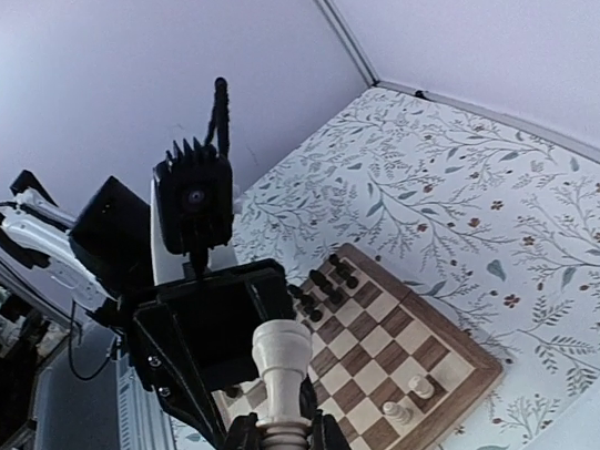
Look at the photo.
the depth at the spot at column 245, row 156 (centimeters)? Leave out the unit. 89.2
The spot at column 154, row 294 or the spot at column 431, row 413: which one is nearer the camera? spot at column 154, row 294
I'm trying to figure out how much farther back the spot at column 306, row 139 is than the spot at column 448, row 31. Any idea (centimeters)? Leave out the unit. 39.9
